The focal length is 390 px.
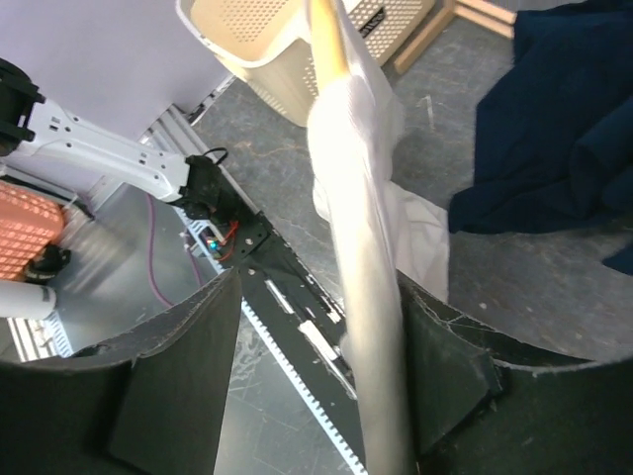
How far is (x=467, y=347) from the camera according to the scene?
0.248ft

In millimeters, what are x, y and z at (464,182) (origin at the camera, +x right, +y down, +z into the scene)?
(217, -82, 564)

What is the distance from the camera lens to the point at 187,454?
87mm

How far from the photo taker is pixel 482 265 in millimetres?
526

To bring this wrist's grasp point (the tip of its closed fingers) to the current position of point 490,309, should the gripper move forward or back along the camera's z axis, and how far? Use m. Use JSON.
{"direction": "forward", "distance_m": 0.358}

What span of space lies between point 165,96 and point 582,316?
2.739 feet

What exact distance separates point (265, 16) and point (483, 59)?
411mm

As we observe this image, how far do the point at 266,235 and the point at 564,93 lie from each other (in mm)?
475

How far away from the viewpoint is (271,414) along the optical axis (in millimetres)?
574

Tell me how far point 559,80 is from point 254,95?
0.52 metres

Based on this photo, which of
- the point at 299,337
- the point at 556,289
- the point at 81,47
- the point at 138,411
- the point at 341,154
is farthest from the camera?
the point at 81,47

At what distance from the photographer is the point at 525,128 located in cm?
53.4

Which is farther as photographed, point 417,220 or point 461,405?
point 417,220

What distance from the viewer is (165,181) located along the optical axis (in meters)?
0.53

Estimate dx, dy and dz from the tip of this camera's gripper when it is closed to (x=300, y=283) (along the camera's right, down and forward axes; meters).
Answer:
(-0.024, 0.054, 0.466)

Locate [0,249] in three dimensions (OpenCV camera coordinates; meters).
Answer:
(-0.633, 0.022, 0.766)

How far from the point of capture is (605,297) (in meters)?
0.47

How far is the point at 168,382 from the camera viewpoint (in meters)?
0.07

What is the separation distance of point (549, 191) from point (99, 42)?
0.75 meters

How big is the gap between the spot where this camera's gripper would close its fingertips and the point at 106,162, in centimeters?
43.0

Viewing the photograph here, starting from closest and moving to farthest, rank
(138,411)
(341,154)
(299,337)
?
1. (138,411)
2. (341,154)
3. (299,337)

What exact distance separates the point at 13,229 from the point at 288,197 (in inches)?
22.25

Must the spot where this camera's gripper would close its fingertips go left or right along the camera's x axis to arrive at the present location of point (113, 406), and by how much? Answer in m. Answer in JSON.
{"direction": "left", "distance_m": 0.027}

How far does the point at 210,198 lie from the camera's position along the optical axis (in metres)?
0.58

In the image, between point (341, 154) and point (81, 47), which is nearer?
point (341, 154)

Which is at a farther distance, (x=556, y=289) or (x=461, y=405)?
(x=556, y=289)

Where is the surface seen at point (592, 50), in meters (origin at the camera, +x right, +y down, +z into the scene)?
(0.345, -0.234, 0.476)
